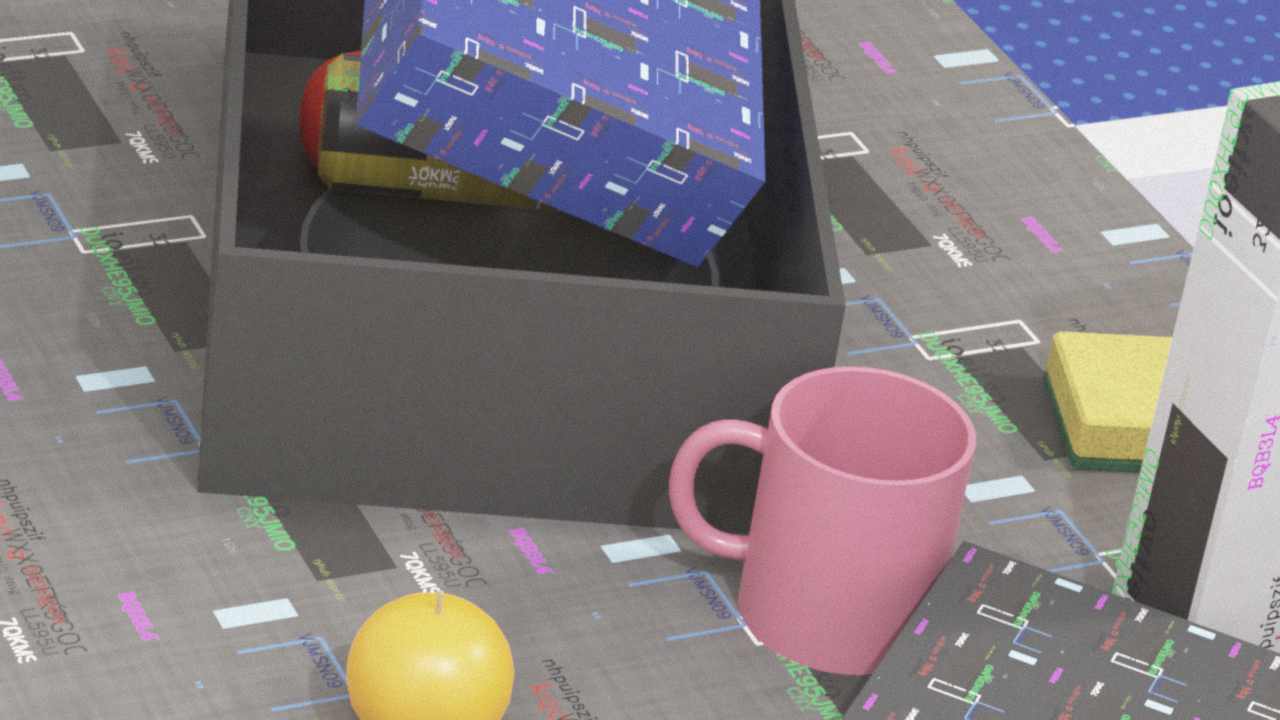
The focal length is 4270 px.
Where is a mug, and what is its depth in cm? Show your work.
Position in the image: (835, 526)
Edge pixels: (740, 613), (903, 375)
Size in the image = √((903 − 740)² + (613 − 375)²) = 288 px
Physical size ≈ 12.0 cm
Distance = focal length × physical size ÷ size in the image = 4270 × 12.0 ÷ 288 = 177.9 cm
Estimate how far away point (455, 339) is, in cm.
177.1
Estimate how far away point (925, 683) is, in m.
1.665
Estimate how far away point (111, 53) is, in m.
2.105
